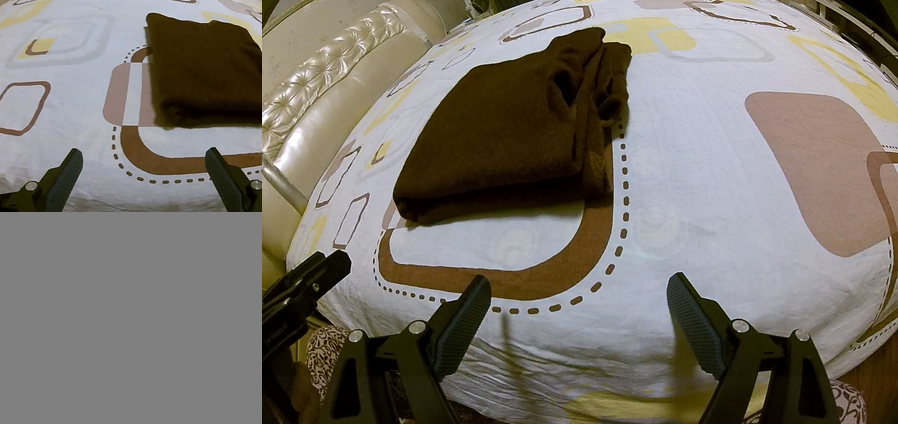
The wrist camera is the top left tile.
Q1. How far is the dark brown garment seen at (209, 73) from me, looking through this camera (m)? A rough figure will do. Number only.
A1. 0.18

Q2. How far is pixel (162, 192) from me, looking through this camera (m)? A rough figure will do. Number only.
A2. 0.14

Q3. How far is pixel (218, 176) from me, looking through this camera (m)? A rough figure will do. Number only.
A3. 0.08

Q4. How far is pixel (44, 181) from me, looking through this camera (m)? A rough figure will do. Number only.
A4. 0.08

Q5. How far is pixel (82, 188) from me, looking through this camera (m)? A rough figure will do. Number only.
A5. 0.14

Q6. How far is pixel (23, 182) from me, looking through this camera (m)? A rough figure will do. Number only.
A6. 0.14

